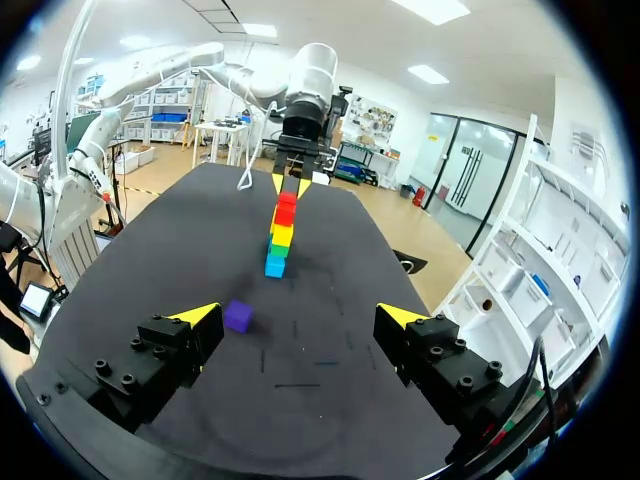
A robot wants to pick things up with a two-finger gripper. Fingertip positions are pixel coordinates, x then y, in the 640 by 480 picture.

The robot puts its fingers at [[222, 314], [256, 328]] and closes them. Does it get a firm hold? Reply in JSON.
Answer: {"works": true}

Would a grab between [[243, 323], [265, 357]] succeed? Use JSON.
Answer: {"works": false, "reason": "finger_hits_object"}

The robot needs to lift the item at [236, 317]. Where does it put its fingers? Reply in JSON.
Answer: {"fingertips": [[222, 312], [257, 328]]}

